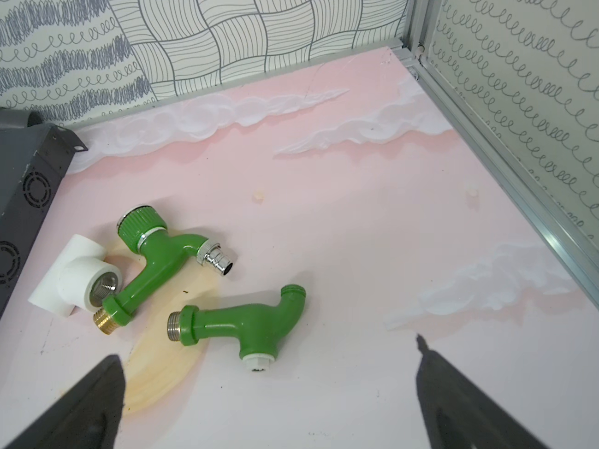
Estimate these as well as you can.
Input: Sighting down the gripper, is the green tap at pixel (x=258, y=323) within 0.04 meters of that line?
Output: no
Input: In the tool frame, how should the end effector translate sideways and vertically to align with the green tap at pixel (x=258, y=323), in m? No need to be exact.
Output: left: 0.01 meters; down: 0.09 meters
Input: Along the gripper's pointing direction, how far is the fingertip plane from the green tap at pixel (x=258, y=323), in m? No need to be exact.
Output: about 0.10 meters
